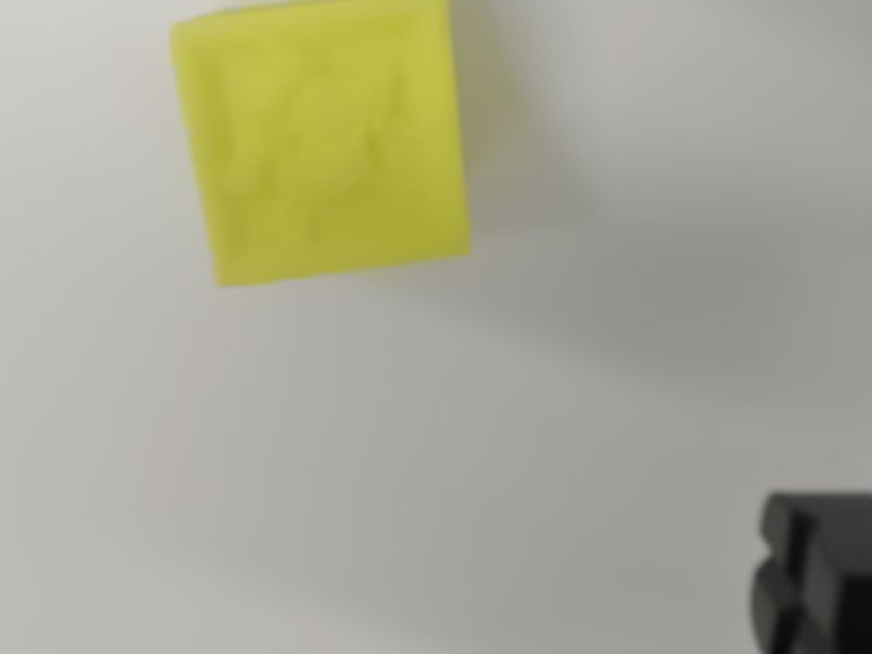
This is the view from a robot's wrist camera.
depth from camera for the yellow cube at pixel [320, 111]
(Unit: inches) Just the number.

8.1

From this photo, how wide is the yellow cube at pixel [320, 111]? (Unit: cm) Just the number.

5.4

